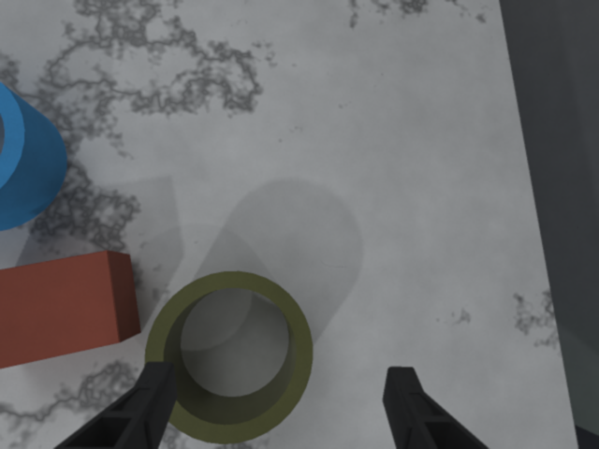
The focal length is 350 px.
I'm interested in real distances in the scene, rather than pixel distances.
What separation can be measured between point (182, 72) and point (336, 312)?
221 mm

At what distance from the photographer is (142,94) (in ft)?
0.883

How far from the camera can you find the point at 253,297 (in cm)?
25.7

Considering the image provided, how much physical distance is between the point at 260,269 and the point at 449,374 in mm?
164

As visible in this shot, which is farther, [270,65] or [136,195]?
[270,65]

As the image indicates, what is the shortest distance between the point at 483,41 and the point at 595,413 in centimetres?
57.0

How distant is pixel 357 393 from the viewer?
25.6 centimetres

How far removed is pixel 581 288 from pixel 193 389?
58.9 centimetres

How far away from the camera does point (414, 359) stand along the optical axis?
264 millimetres

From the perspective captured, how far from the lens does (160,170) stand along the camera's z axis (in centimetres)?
26.2

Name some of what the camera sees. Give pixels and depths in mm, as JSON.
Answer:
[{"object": "block", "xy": [66, 307], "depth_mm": 204}]

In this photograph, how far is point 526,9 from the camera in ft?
2.001

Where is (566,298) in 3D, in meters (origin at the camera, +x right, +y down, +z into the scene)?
(0.430, 0.120, 0.565)

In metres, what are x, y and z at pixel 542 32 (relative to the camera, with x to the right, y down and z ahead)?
(0.401, -0.318, 0.580)

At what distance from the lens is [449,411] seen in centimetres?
26.2

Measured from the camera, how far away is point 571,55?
1.745 ft

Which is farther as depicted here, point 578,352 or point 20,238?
point 578,352

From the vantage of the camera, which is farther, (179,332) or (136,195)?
(136,195)
